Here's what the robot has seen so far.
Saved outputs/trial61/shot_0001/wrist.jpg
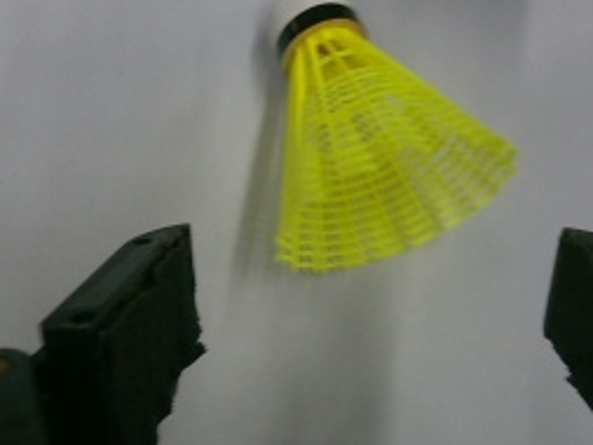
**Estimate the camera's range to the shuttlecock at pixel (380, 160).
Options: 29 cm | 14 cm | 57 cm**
14 cm

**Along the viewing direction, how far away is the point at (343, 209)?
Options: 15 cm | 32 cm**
15 cm

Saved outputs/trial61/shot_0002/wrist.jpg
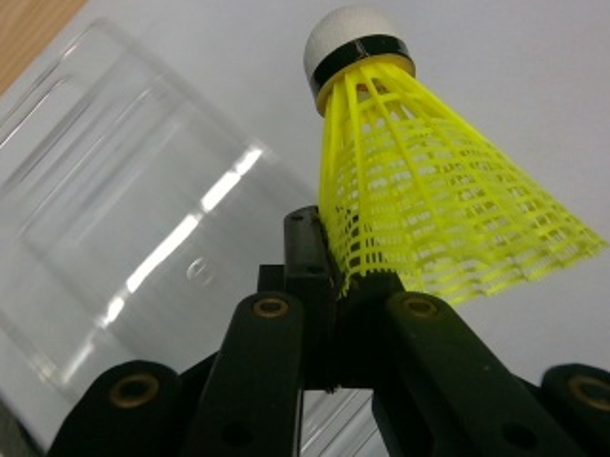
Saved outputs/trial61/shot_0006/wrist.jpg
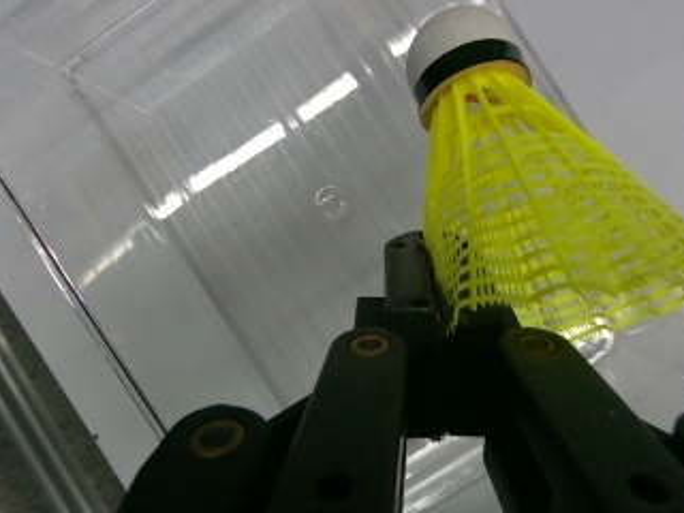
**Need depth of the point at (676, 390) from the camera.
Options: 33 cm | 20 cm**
20 cm

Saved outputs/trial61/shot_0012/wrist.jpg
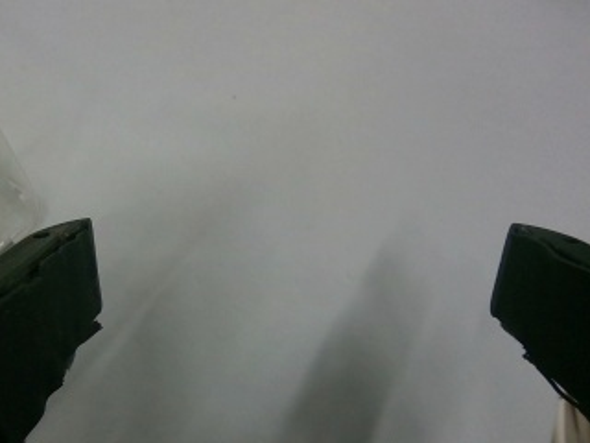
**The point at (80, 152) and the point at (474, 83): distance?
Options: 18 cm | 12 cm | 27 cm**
18 cm

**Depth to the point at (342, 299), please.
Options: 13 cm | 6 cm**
13 cm

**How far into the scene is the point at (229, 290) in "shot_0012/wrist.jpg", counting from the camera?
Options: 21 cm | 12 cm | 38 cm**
12 cm

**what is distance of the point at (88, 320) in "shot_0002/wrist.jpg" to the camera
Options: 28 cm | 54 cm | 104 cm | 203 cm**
28 cm

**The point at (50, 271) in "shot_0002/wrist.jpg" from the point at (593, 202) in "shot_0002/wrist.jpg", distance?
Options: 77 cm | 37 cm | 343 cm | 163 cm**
37 cm

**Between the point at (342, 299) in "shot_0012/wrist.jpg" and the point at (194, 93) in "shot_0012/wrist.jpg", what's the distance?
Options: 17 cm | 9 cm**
9 cm

